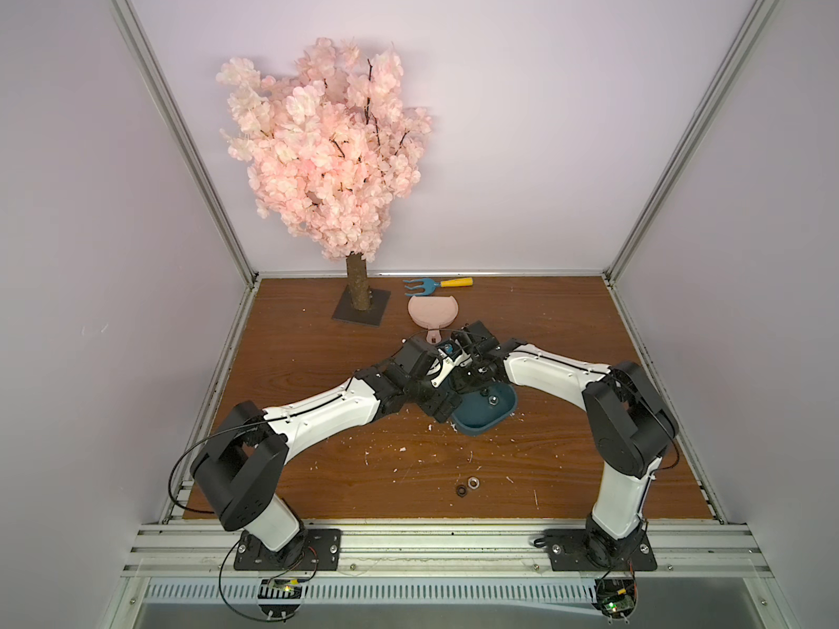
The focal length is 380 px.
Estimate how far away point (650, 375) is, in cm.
104.7
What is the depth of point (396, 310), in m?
1.13
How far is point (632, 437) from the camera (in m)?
0.50
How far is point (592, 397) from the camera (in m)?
0.49
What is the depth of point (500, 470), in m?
0.85
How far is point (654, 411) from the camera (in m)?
0.51
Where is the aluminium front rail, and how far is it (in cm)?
(373, 549), 76.7 cm
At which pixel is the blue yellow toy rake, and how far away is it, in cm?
(425, 287), 119.3 cm
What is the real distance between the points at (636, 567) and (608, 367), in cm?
46.7
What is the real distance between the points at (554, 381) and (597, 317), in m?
0.64
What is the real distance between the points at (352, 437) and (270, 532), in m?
0.32
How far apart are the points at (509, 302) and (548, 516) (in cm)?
58.7
